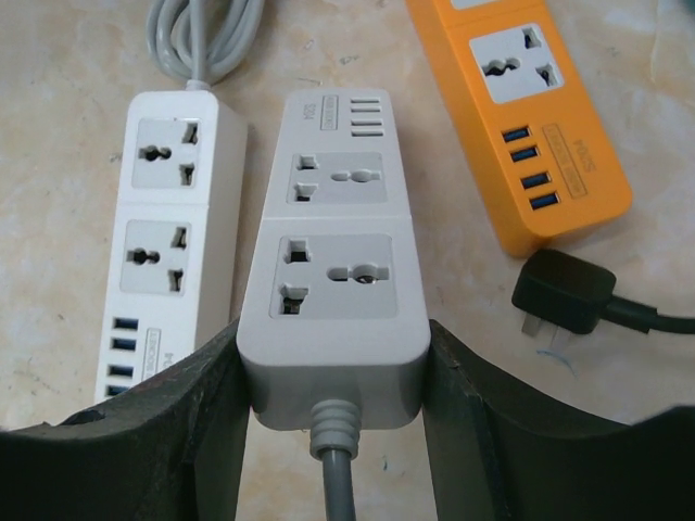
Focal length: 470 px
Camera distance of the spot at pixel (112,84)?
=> Around 282 mm
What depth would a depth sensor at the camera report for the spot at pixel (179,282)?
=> Around 220 mm
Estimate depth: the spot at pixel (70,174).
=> Around 277 mm
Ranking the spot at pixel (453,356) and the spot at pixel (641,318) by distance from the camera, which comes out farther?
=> The spot at pixel (641,318)
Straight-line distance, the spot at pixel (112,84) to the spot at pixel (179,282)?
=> Around 146 mm
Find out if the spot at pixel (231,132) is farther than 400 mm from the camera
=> No
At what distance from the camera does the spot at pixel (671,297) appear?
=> Around 207 mm
